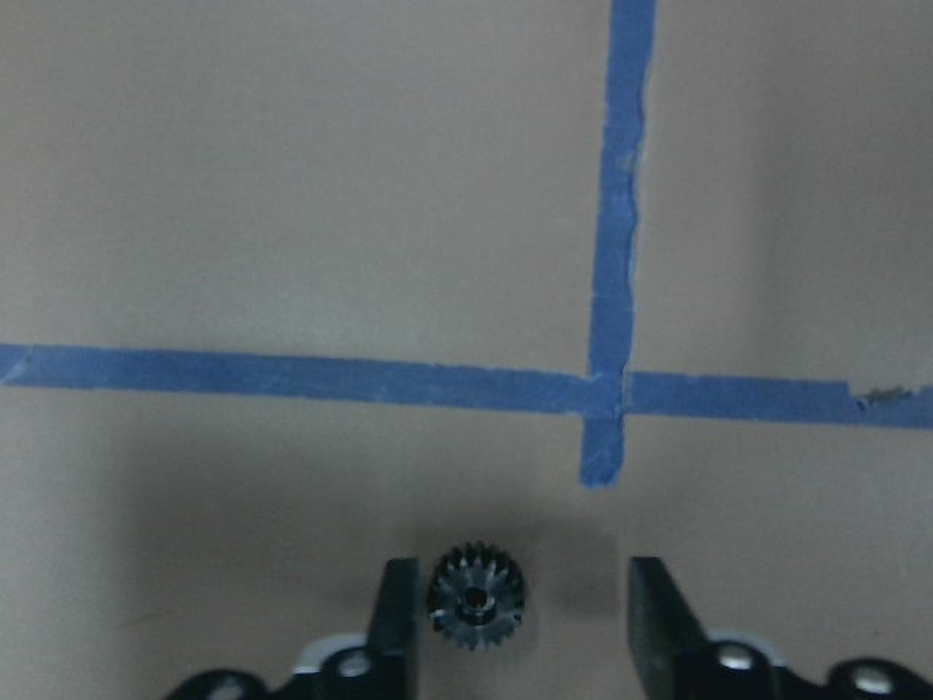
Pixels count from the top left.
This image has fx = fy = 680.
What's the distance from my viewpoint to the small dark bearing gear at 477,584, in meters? That's 0.153 meters.
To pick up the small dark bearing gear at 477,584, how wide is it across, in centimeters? I'd estimate 2.1 centimeters.
